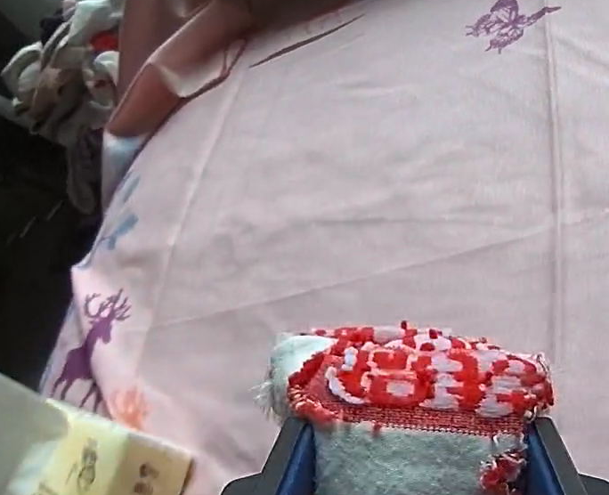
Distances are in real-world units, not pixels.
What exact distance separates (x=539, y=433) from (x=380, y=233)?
16.9 centimetres

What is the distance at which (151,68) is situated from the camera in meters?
0.472

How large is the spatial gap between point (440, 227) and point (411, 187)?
3.3 cm

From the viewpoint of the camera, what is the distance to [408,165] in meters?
0.273

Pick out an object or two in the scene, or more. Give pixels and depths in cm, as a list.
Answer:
- folded red-and-grey sock [416, 429]: 10.3 cm

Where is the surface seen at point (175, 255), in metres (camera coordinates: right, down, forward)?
(-0.085, 0.004, 0.357)

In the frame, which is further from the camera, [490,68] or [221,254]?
[221,254]

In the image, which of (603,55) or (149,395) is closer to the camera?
(603,55)

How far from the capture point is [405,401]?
0.349 ft

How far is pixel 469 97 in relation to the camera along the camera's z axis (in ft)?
0.891

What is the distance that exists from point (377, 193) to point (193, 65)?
292mm

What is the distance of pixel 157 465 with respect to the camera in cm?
24.1

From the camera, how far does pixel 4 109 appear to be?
1.104 metres

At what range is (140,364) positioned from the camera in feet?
1.057

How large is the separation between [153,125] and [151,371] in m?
0.268

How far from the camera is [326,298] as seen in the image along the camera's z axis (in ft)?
0.852

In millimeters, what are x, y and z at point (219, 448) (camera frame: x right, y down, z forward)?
(-44, 96, 253)

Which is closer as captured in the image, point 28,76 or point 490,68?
point 490,68
